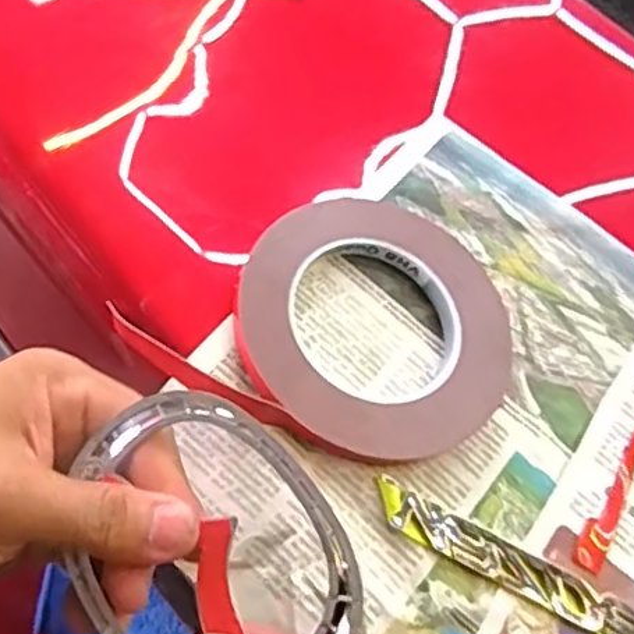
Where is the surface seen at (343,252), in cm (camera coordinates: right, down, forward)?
(1.0, -3.3, 39.2)

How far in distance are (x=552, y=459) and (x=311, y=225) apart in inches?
5.89

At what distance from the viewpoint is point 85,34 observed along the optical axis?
0.406 meters

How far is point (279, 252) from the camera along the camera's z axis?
0.368 meters

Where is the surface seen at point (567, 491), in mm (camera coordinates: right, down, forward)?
(104, 74, 378)

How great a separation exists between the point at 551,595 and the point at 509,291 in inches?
5.49

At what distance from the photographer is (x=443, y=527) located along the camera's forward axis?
1.145 ft

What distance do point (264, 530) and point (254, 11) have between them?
289 mm

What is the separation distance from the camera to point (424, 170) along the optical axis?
429 mm

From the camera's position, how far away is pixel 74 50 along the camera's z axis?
40.0cm

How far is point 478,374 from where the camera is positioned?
0.376 meters

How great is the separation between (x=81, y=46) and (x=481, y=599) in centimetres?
33.0

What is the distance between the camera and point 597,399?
40.3cm

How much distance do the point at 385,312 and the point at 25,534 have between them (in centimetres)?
21.0

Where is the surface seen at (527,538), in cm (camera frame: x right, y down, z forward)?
(8.3, 9.2, 36.3)

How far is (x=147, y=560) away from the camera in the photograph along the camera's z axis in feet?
0.793

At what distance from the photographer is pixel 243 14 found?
0.440m

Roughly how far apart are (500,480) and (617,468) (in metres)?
0.057
